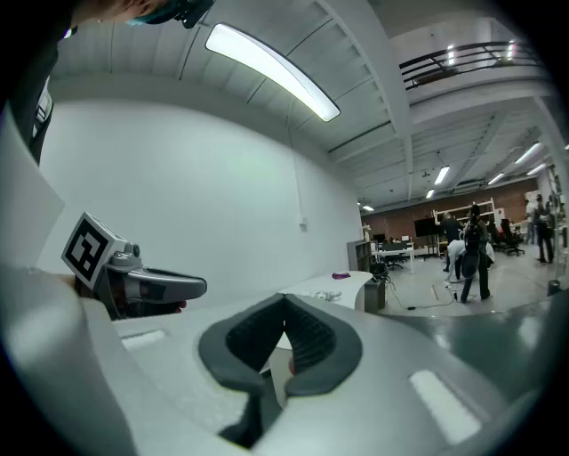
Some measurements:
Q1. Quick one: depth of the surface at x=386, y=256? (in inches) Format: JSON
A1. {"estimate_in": 167.7}

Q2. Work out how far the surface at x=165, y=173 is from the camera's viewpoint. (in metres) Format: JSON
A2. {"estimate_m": 0.614}

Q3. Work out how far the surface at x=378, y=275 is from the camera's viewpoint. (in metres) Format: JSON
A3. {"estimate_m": 1.715}

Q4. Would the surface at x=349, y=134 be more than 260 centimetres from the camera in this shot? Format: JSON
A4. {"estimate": false}

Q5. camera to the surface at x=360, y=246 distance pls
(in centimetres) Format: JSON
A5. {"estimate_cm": 208.8}

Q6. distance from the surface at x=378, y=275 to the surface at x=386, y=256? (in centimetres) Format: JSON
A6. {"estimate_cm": 352.3}

